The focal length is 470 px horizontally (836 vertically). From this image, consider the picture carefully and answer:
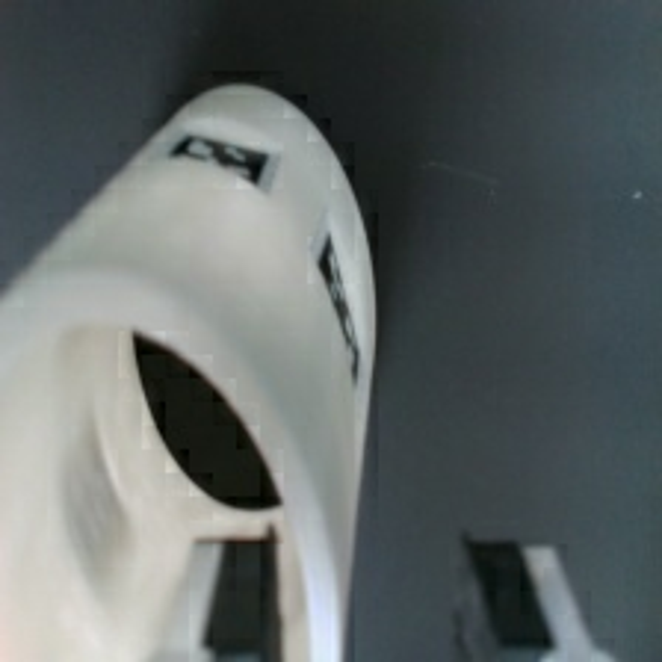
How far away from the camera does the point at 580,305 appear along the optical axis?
0.536 ft

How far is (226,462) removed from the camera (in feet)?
0.561

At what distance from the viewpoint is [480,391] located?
0.550 ft

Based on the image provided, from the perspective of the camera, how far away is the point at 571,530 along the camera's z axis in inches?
6.90

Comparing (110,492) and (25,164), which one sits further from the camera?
(25,164)

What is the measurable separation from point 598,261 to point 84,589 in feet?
0.535

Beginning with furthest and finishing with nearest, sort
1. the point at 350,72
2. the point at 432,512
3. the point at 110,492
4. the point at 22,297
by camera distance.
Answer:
the point at 432,512 > the point at 350,72 > the point at 110,492 > the point at 22,297

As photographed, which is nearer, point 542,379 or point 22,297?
point 22,297

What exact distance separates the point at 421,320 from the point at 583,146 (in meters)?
0.062

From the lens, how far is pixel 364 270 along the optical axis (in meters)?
0.142

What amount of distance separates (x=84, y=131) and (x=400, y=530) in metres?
0.136

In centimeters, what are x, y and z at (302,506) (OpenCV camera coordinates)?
(-0.5, 1.4, 6.5)

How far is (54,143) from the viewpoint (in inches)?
6.17

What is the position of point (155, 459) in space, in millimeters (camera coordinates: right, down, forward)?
(-60, 25, 155)

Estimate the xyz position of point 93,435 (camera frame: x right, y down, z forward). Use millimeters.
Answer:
(-63, 16, 121)

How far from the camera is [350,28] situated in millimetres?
151

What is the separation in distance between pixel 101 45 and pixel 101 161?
2.1cm

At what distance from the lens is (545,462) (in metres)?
0.171

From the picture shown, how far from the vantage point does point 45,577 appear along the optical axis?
0.094 m

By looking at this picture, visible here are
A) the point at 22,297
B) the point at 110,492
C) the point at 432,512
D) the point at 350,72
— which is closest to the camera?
the point at 22,297

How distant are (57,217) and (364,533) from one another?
12.5cm

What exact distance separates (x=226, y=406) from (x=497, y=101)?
0.110 meters
